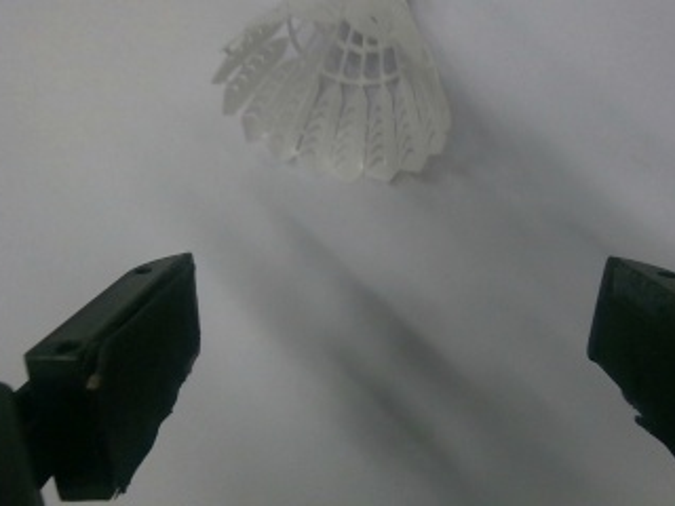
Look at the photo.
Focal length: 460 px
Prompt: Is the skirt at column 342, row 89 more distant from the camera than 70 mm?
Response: Yes.

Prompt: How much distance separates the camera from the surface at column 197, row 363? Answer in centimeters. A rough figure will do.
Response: Approximately 15 cm.

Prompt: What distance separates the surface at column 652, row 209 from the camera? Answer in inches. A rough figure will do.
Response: Approximately 6 in.

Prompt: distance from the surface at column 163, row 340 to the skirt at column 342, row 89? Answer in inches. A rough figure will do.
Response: Approximately 4 in.

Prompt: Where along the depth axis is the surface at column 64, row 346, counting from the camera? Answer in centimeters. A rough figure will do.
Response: Approximately 6 cm.

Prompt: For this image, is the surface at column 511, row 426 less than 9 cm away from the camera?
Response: No.

